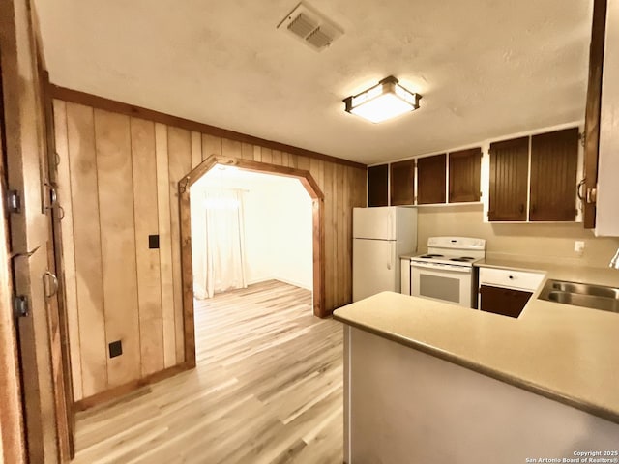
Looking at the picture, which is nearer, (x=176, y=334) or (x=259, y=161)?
(x=176, y=334)

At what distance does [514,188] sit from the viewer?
2.90 meters

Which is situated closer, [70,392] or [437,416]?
[437,416]

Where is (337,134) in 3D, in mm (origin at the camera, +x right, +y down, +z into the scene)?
(294, -1036, 2785)

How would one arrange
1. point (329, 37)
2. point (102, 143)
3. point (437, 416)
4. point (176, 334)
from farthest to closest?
point (176, 334) → point (102, 143) → point (329, 37) → point (437, 416)

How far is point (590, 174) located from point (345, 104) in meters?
1.51

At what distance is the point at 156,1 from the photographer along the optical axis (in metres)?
1.10

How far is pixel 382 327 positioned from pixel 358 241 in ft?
9.29

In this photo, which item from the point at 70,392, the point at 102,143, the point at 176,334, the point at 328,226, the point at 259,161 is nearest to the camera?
the point at 70,392

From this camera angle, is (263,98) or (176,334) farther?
(176,334)

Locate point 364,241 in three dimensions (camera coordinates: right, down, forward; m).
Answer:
(0.82, 0.14, 3.90)

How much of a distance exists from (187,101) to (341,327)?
9.59 ft

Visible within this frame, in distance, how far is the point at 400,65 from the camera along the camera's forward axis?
5.09 ft

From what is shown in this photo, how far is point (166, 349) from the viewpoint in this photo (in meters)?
2.34

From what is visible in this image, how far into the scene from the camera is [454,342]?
104 cm

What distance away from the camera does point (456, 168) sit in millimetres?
3318

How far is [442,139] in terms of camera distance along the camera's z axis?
118 inches

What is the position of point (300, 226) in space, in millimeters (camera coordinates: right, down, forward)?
(-194, -112, 5520)

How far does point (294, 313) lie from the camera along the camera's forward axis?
12.9ft

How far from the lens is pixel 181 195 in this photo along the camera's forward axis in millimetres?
2354

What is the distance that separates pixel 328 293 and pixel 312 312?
16.2 inches

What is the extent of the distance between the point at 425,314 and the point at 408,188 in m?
2.78

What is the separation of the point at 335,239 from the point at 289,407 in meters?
2.27
